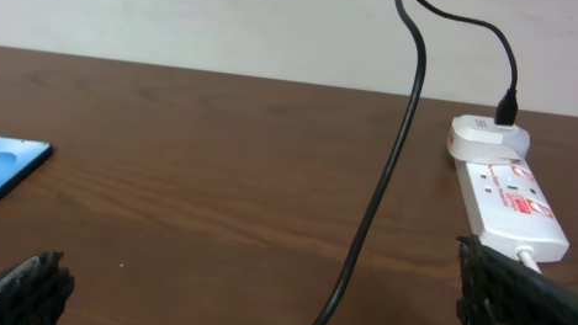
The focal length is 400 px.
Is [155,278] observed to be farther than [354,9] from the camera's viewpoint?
No

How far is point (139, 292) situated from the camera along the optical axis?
0.934 feet

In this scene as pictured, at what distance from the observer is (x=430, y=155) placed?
0.464 meters

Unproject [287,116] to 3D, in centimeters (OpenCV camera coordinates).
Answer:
(-0.2, -6.1, 52.2)

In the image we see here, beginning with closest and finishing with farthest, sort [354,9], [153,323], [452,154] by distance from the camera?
[153,323], [452,154], [354,9]

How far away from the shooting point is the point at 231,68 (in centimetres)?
63.3

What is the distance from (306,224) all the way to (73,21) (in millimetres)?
554

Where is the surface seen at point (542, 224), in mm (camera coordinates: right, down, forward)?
(202, 49, 339)

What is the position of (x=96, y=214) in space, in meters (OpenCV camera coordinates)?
(-0.171, 0.047, 0.345)

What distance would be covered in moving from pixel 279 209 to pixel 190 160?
12.0cm

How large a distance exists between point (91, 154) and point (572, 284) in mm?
451

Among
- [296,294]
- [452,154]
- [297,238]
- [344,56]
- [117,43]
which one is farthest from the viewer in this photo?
[117,43]

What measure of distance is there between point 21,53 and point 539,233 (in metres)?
0.791

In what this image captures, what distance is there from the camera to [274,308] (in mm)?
284

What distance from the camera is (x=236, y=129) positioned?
19.13 inches

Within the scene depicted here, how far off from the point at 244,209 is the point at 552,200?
298mm

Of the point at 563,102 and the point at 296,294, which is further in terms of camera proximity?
the point at 563,102

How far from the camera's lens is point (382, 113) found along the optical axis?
54.5 centimetres

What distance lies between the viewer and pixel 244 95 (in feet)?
1.866

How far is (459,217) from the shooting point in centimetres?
37.7

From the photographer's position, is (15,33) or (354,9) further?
(15,33)

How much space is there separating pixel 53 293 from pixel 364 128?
0.451 metres

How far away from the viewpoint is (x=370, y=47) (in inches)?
22.86
